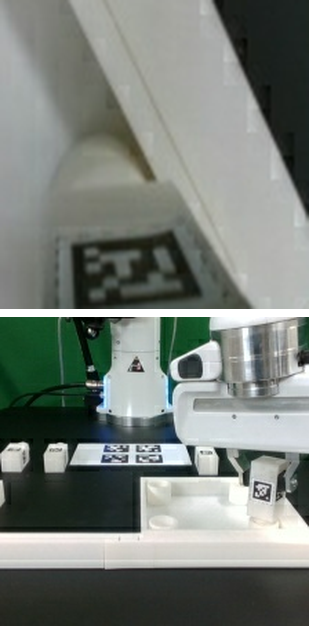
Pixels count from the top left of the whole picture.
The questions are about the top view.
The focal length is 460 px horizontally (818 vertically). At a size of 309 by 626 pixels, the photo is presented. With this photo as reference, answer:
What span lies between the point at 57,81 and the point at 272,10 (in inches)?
2.74

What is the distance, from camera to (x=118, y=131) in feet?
0.476

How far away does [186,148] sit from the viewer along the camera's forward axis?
0.409 feet

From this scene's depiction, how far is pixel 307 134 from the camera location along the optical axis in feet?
0.529

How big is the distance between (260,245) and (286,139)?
0.115ft

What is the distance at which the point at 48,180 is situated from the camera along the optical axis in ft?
0.466

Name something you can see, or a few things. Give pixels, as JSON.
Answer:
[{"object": "tagged leg", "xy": [136, 292]}]

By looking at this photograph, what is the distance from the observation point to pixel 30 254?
0.144 metres

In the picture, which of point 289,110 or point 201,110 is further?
point 289,110

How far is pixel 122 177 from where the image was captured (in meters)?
0.127

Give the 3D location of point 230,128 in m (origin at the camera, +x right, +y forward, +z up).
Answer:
(0.020, 0.127, 0.004)

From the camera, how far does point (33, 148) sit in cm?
14.0

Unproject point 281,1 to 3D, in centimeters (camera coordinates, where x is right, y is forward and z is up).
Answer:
(4.0, 15.4, 2.7)

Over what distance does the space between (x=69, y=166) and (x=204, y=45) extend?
44mm

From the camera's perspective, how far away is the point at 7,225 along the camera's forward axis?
0.462ft

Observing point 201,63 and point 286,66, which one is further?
point 286,66
